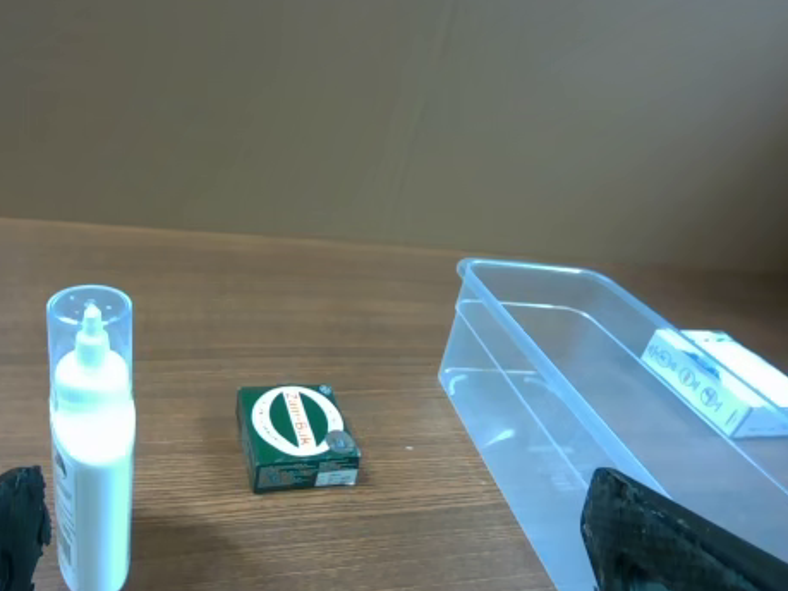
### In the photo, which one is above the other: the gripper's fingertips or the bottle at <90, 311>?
the bottle at <90, 311>

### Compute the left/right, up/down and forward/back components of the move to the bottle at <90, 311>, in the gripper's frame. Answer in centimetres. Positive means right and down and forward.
[-8, 2, 11]

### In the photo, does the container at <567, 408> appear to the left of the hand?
no

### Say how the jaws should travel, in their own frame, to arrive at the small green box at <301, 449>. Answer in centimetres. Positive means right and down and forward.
[-1, 14, 18]

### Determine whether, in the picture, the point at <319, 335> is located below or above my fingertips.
above

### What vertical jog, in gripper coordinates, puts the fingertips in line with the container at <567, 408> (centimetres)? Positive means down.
10

